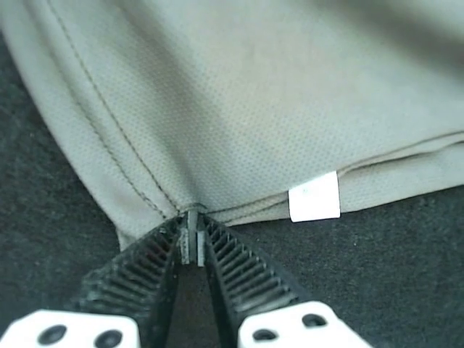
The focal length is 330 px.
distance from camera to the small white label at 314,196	0.154 meters.
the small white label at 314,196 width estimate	0.025 meters.
